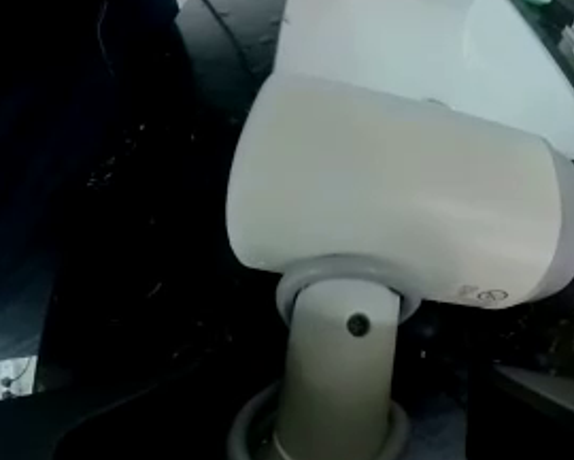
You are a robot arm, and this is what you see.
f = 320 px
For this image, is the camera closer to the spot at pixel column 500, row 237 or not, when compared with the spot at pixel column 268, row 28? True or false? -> true
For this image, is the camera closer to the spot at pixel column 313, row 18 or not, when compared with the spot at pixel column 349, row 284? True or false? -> false
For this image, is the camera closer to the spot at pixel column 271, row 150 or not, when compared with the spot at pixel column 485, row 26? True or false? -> true
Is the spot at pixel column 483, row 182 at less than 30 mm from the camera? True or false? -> false
